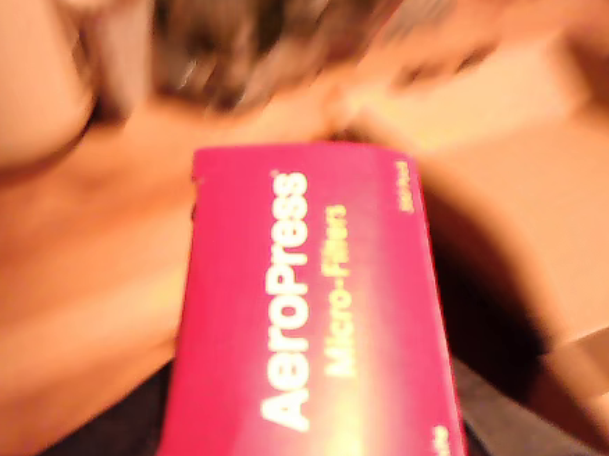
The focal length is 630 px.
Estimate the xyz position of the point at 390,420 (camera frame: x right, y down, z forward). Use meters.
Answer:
(0.011, 0.024, 0.079)

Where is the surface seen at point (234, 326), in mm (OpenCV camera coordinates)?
(-10, 14, 87)

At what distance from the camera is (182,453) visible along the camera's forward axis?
7.8 cm

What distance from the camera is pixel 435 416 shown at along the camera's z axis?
0.265ft

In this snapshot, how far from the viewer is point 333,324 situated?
0.285 feet

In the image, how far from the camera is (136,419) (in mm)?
88

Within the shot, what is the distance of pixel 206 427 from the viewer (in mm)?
79

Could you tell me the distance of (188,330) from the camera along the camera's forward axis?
88mm

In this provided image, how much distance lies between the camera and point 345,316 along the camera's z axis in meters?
0.088

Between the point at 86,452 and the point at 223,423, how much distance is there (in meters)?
0.018

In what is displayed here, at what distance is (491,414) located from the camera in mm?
89

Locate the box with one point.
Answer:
[559, 198]

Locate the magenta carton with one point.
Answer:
(307, 349)
